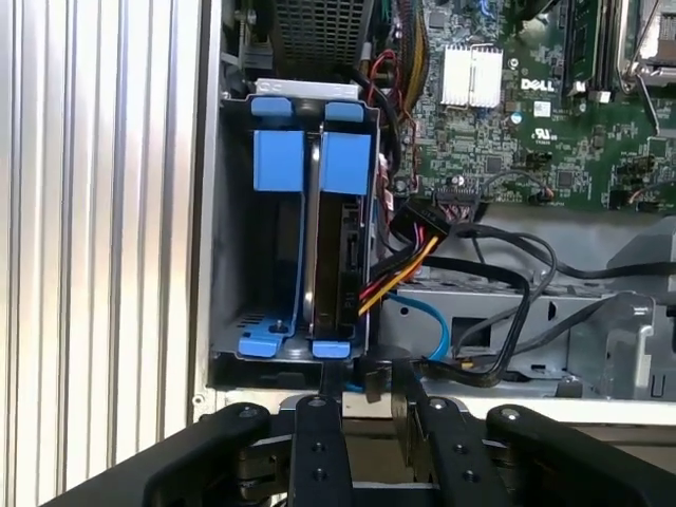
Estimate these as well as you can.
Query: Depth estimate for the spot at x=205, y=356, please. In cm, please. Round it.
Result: about 18 centimeters
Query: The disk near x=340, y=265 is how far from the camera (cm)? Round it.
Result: about 19 centimeters
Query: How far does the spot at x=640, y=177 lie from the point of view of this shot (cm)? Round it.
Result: about 33 centimeters
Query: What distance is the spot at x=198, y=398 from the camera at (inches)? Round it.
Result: about 7 inches
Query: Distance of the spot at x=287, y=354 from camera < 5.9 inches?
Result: no
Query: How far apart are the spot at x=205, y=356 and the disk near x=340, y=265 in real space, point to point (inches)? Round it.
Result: about 3 inches
